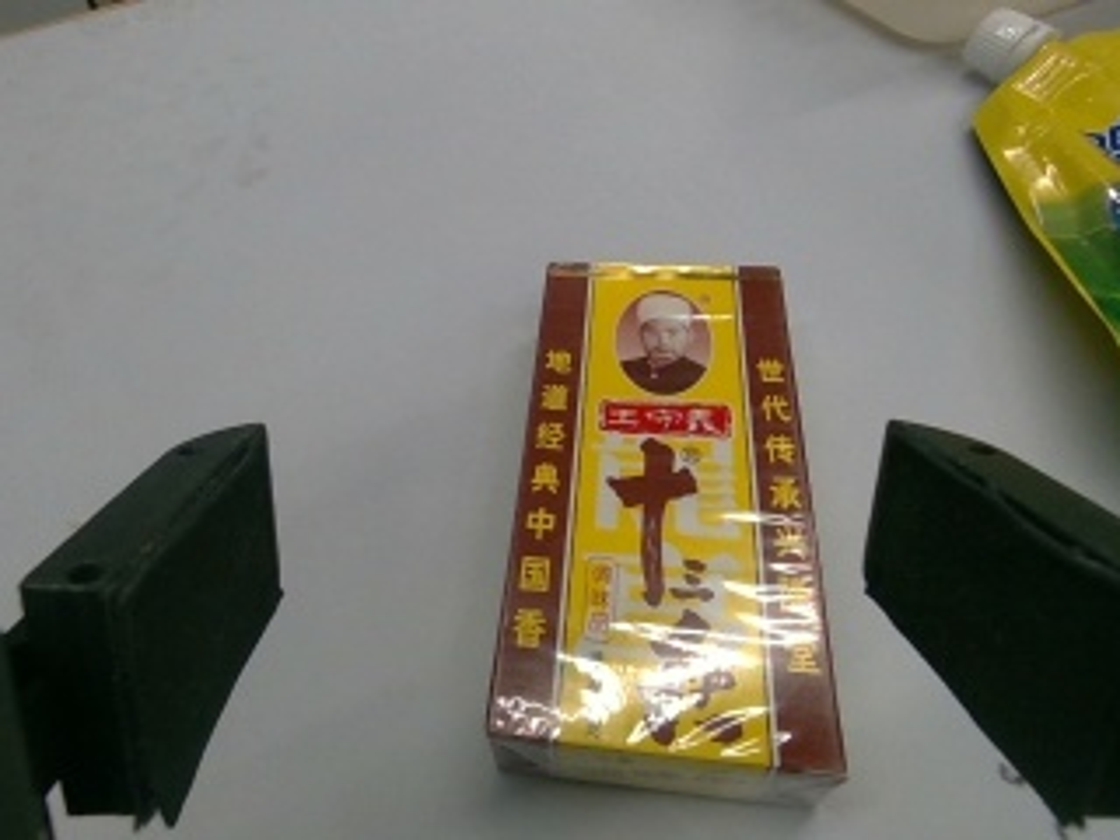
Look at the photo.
Query: Not the length, the width: how wide is the box?
(a) 1.0 in (b) 3.3 in (c) 1.5 in (d) 2.2 in
Result: d
Query: what is distance of the box to the camera
(a) 9.1 in (b) 5.1 in (c) 2.9 in (d) 16.2 in
Result: b
